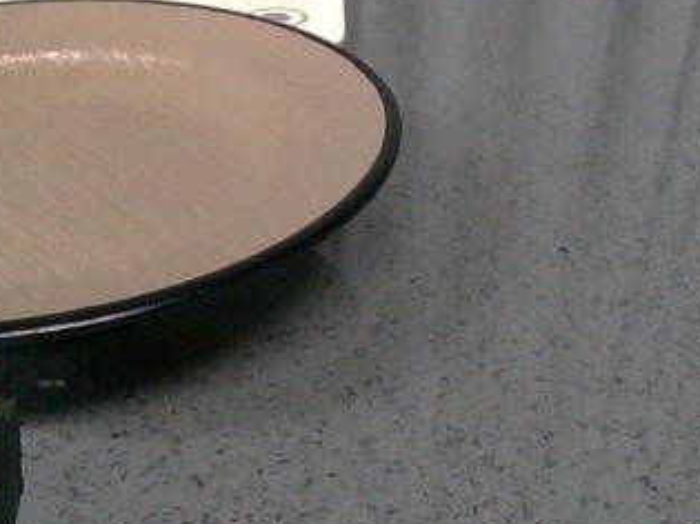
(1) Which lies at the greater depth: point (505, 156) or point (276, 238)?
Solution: point (505, 156)
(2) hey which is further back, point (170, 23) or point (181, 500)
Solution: point (170, 23)
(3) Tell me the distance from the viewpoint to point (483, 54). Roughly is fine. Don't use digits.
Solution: forty-six centimetres
